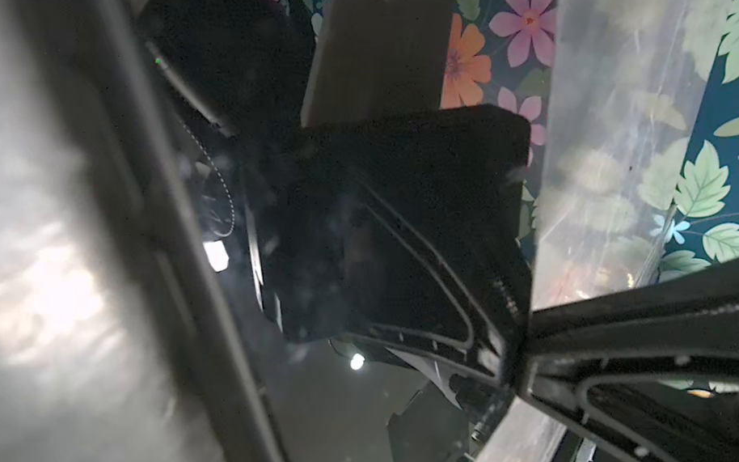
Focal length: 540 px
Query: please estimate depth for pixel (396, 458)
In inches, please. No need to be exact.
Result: It's 4 inches away.
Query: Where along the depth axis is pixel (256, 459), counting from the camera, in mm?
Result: Somewhere near 72 millimetres.
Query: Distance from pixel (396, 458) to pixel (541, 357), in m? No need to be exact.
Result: Close to 0.04 metres.
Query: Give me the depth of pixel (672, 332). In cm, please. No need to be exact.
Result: It's about 10 centimetres away.
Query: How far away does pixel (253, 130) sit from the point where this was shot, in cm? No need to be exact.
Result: Roughly 6 centimetres from the viewpoint.
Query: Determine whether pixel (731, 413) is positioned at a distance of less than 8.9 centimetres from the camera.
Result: No
